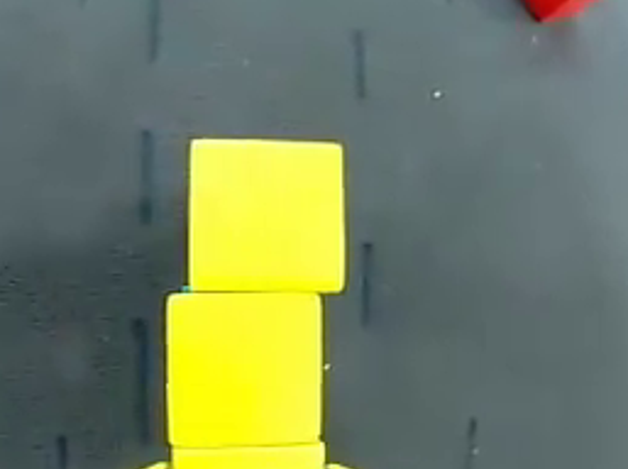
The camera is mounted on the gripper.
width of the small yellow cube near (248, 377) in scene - 3.0 cm.
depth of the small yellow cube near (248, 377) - 10.0 cm.
